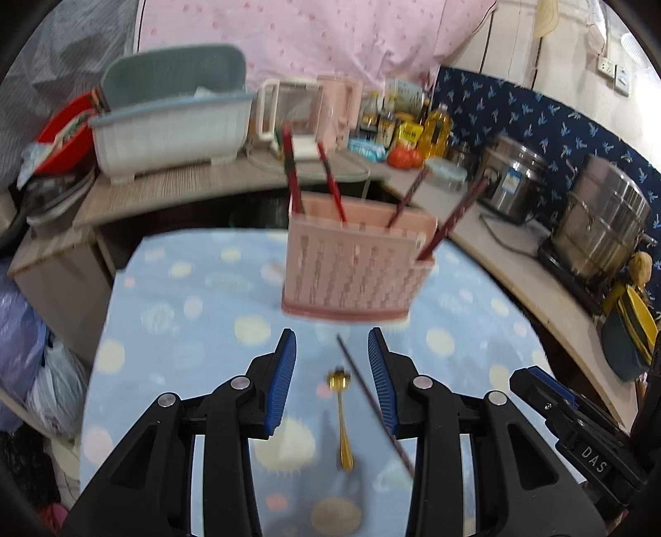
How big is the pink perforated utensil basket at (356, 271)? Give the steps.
Actual size: about 15.8 cm
Opposite edges: (353, 321), (366, 201)
Size in the image = sqrt((366 - 353)^2 + (321 - 201)^2) = 121 px
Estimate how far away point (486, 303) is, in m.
0.421
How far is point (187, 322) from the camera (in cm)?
28.5
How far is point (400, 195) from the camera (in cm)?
65.0
